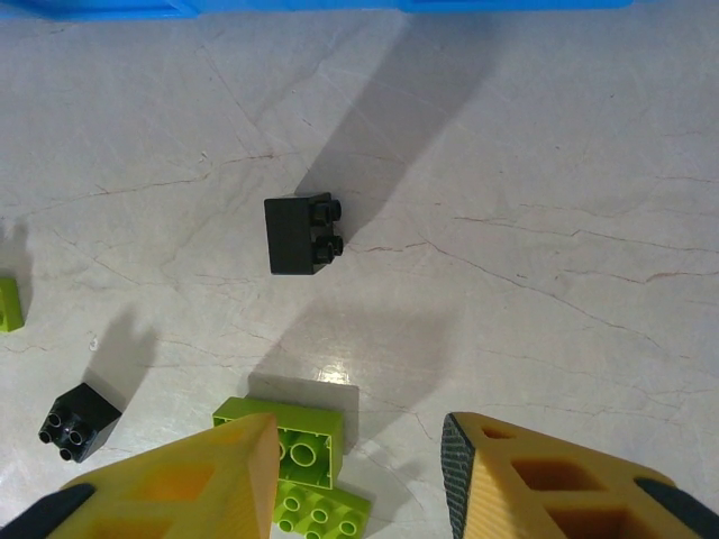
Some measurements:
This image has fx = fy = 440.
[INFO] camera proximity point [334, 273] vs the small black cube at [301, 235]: the small black cube at [301, 235]
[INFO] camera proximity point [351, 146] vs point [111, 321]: point [351, 146]
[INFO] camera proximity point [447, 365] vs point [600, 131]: point [600, 131]
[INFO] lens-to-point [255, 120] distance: 20 cm
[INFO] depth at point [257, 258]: 22 cm
